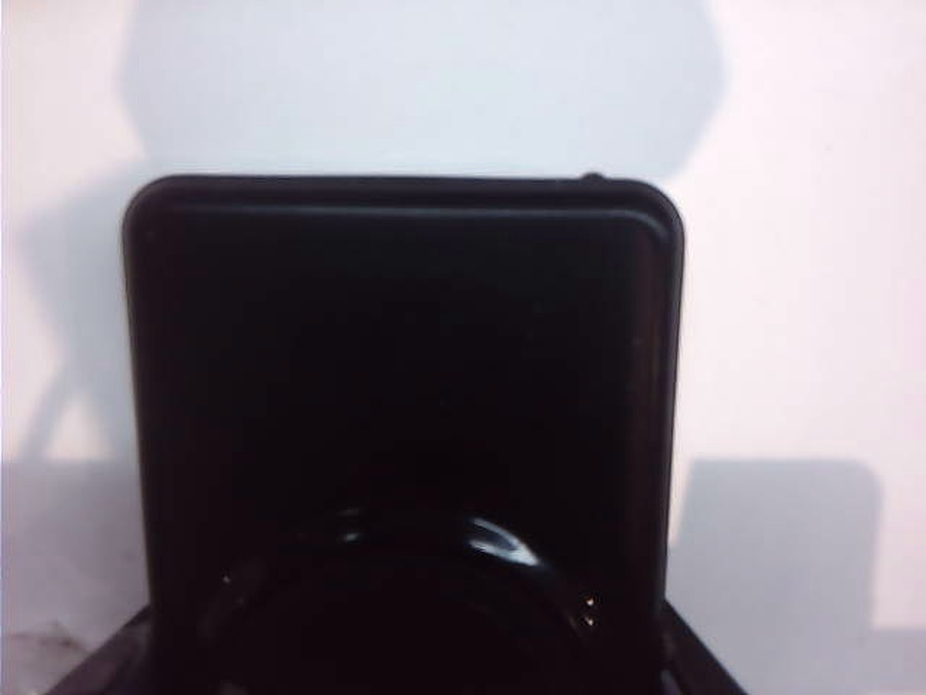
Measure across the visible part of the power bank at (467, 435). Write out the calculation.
Actual size ~ 7.0 cm
Endpoints: (139, 435), (672, 435)
Size in the image = 672 - 139 = 533 px
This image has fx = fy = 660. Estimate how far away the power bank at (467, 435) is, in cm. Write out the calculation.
Depth = focal length * actual size / size in the image = 660 * 7.0 / 533 = 8.7 cm
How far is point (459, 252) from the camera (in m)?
0.079
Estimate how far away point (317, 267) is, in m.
0.080
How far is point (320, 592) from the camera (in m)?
0.079
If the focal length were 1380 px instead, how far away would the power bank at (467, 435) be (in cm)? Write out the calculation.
Depth = focal length * actual size / size in the image = 1380 * 7.0 / 533 = 18.1 cm
